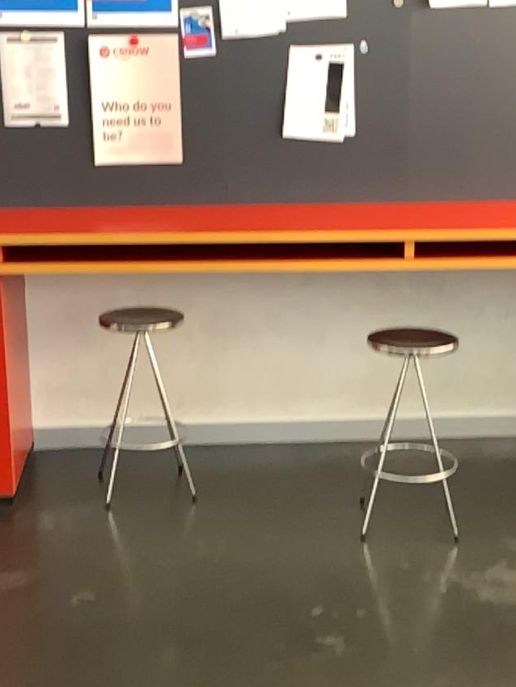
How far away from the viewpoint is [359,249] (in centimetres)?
418

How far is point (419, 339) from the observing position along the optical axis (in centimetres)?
446

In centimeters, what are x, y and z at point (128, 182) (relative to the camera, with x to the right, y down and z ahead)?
(-44, -55, 436)

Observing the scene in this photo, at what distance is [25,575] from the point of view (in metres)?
3.67

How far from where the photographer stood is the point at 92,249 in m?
4.03

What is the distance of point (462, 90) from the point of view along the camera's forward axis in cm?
437

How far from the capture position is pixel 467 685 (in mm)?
3067

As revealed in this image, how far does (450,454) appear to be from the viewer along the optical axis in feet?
15.1

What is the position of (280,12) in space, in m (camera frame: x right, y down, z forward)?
(0.07, -1.10, 4.28)

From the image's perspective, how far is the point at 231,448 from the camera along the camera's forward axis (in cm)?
470

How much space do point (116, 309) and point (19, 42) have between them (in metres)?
0.96

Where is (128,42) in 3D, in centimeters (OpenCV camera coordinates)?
(-43, -100, 427)

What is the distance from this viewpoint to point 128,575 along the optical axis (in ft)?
12.1
